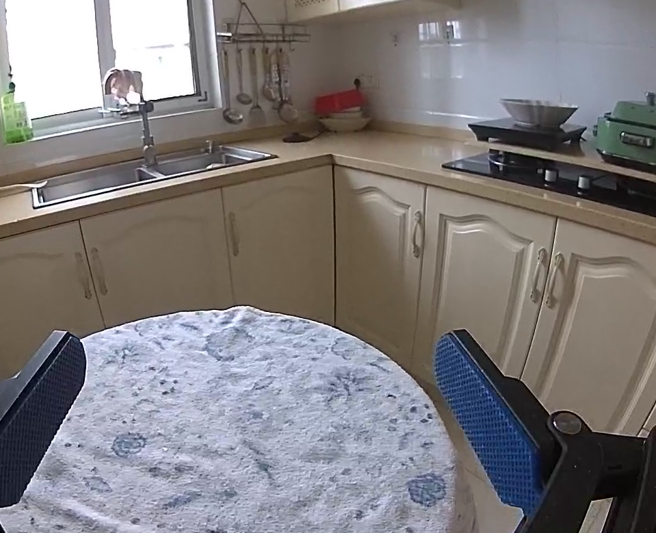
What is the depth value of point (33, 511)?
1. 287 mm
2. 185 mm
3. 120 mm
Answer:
1. 287 mm
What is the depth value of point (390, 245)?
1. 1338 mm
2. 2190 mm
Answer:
1. 1338 mm
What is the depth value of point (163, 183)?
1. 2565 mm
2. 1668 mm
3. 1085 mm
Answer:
3. 1085 mm
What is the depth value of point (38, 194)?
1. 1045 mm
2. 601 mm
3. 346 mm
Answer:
1. 1045 mm
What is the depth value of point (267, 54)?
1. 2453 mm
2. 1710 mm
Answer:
2. 1710 mm
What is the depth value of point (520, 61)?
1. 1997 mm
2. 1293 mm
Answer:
2. 1293 mm
